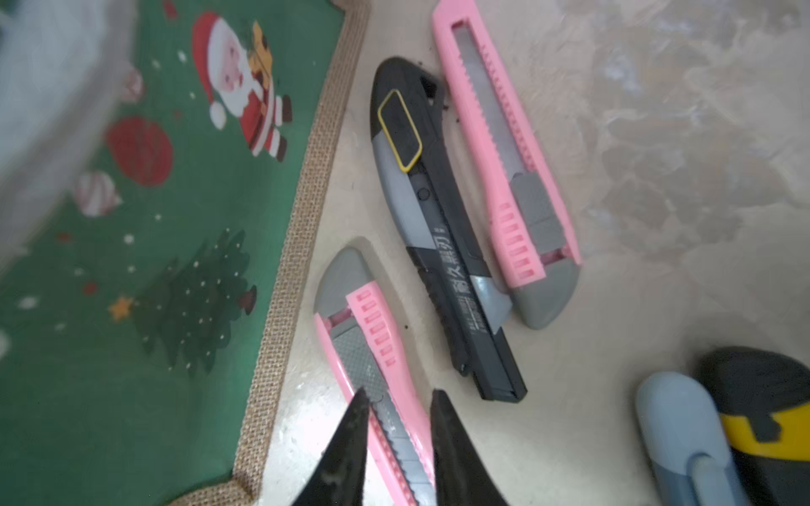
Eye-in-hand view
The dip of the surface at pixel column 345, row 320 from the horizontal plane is 3 degrees.
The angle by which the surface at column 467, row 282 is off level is 5 degrees.
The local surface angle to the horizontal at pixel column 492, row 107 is 1 degree.
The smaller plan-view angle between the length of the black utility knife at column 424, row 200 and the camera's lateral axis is 74 degrees.
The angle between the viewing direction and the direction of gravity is 7 degrees.
